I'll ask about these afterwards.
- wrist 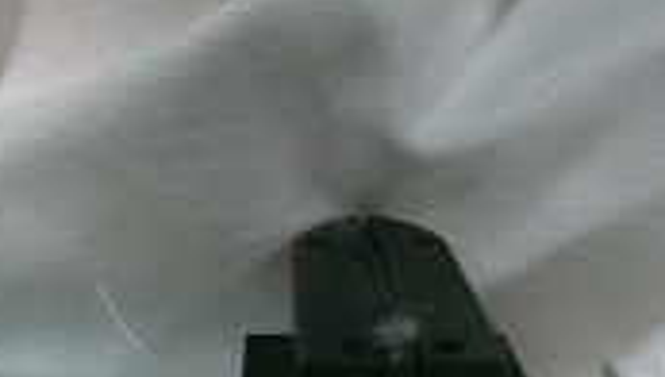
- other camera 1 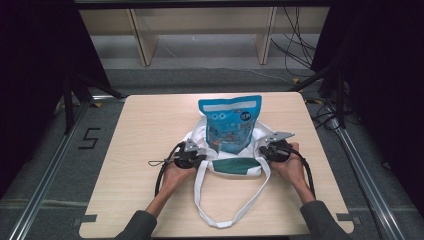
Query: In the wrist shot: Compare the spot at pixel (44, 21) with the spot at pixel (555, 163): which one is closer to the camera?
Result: The spot at pixel (555, 163)
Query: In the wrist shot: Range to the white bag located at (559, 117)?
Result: 104 mm
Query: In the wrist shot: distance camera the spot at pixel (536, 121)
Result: 104 mm
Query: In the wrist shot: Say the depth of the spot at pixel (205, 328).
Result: 110 mm
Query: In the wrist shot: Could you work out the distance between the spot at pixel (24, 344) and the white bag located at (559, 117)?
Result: 73 mm
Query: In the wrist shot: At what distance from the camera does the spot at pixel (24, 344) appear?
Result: 105 mm
